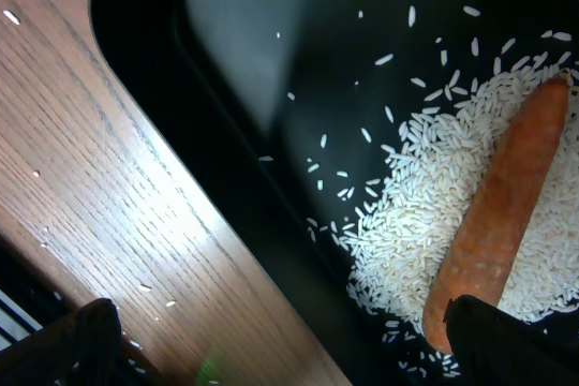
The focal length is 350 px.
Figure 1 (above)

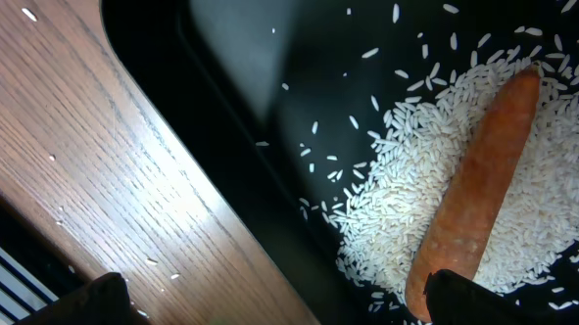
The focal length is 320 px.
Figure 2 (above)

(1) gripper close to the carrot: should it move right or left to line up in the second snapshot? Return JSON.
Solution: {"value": "right"}
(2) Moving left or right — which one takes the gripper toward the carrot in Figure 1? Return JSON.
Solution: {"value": "right"}
